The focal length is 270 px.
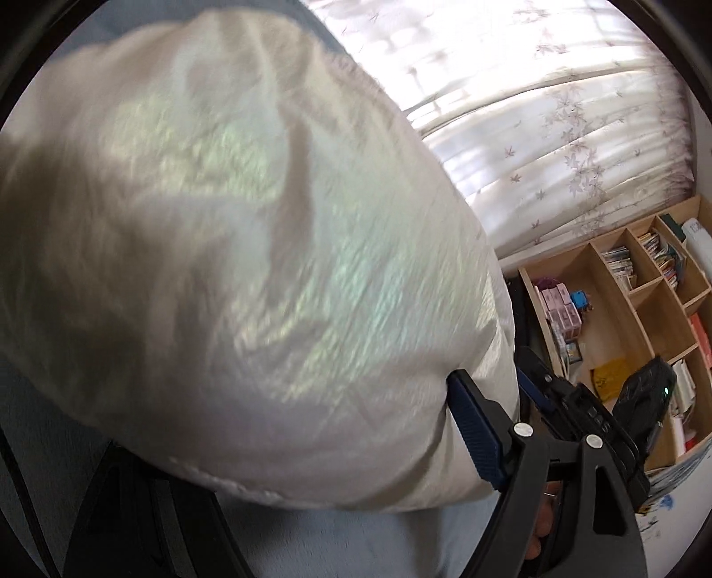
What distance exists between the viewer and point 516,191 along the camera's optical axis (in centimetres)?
115.9

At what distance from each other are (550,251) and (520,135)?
2.208 ft

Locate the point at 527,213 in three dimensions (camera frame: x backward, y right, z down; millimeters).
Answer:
(-1162, 884, -459)

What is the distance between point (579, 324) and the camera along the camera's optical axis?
102.0 centimetres

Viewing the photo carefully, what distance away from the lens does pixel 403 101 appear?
0.96m

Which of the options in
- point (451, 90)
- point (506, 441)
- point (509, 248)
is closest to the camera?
point (506, 441)

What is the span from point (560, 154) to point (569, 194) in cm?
22.0

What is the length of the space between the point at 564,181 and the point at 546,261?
46.0 centimetres

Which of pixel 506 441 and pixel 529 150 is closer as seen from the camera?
pixel 506 441

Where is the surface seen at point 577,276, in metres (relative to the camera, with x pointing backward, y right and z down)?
(-1.242, 1.326, -0.155)

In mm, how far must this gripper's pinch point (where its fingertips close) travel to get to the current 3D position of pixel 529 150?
1422

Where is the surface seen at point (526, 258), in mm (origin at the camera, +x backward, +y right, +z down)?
(-1324, 965, -247)

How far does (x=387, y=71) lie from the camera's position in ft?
2.83

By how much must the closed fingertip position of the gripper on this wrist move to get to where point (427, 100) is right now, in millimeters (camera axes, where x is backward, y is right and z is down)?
(-815, 320, -929)

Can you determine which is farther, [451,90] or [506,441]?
[451,90]

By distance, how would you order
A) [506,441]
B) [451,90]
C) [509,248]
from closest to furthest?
1. [506,441]
2. [451,90]
3. [509,248]

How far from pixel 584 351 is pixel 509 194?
0.88m

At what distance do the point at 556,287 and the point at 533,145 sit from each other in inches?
29.76

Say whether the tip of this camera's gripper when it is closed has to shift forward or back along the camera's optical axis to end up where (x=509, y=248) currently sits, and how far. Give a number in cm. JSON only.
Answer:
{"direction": "forward", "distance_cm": 115.0}

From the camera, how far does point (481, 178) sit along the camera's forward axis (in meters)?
1.16

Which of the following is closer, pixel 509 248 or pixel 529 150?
pixel 529 150

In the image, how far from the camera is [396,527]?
0.409ft

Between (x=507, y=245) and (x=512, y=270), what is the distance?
16.6cm

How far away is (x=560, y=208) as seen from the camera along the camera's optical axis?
3.572 feet

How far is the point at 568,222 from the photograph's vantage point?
1.14m

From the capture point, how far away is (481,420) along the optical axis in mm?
80
